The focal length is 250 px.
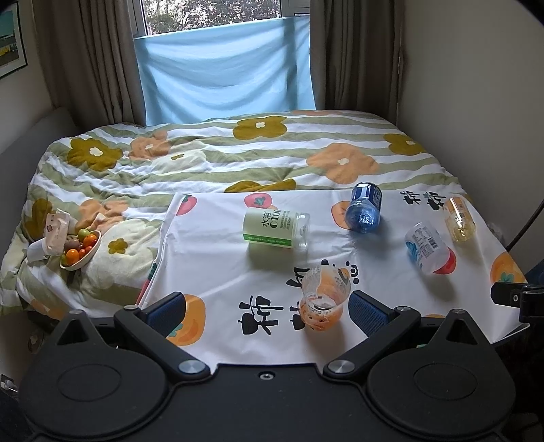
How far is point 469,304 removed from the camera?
12.83 inches

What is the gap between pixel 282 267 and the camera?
418 millimetres

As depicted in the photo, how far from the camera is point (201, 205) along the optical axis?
543mm

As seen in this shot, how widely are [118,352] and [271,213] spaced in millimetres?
369

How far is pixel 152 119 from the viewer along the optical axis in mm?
1516

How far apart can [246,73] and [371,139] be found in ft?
2.963

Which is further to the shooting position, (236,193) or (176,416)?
(236,193)

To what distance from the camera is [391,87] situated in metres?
1.246

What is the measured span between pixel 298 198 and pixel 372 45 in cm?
133.2

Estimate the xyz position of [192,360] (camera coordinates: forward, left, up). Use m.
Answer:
(0.062, 0.021, -0.035)

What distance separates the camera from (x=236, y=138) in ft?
3.671

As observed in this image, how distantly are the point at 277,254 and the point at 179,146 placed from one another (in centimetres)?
94.6

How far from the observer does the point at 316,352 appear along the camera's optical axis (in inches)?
12.44

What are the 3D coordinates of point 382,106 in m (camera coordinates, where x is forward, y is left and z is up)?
(1.386, -0.759, 0.853)

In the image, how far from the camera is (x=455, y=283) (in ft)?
1.172

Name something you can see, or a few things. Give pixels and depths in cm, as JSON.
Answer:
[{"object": "flowered quilt", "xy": [238, 153], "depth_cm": 103.8}, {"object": "pale green cup", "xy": [276, 228], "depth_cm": 40.8}, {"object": "persimmon-print cloth", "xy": [218, 272], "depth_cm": 42.0}, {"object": "yellow cup", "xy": [458, 219], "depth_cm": 40.5}, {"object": "white cup", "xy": [426, 248], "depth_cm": 35.6}, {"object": "snack packet", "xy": [55, 231], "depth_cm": 67.1}]

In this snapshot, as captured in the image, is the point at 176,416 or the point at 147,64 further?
the point at 147,64

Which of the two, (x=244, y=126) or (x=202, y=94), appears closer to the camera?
(x=244, y=126)
